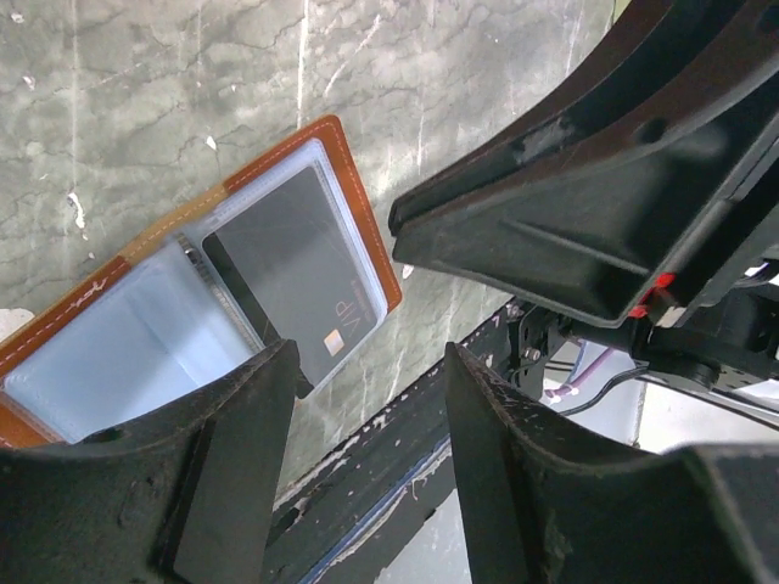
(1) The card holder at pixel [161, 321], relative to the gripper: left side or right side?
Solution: left
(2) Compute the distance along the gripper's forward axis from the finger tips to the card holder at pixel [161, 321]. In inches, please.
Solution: 0.4
